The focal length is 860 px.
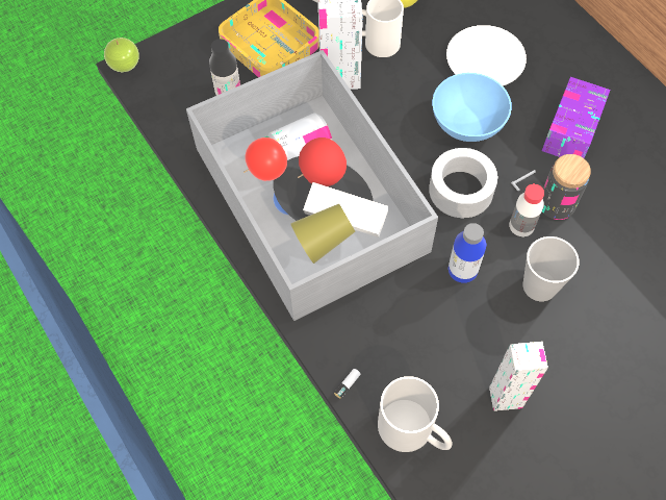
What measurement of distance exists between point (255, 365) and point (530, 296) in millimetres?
966

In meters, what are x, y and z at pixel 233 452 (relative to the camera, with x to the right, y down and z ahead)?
(-0.241, 0.491, 2.090)

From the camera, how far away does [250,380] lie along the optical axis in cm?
217.3

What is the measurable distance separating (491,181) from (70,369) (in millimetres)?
739

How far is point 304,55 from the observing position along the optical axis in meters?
1.63

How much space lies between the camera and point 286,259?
4.734 ft

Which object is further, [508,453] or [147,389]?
[147,389]

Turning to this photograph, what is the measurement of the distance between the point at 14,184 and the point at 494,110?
148.9cm

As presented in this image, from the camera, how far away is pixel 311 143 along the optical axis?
1.38 metres

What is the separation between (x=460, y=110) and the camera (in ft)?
5.18

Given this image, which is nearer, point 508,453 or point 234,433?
point 508,453

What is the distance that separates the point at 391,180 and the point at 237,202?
26.4cm

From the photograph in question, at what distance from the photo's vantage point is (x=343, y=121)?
1547 mm

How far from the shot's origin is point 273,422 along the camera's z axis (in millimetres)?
2124

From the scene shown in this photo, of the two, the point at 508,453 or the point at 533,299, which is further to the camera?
the point at 533,299

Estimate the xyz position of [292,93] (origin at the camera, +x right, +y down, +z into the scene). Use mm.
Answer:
(-72, -281, 1545)

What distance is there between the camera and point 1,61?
104.20 inches

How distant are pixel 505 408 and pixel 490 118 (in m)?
0.54

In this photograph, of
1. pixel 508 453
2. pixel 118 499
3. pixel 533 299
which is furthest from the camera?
pixel 118 499

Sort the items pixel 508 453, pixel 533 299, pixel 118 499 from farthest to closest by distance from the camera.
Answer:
pixel 118 499
pixel 533 299
pixel 508 453

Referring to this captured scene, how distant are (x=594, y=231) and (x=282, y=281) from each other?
548 millimetres

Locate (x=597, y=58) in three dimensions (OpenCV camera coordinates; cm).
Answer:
(50.2, -36.2, 163.5)

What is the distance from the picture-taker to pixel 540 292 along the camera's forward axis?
4.484 ft
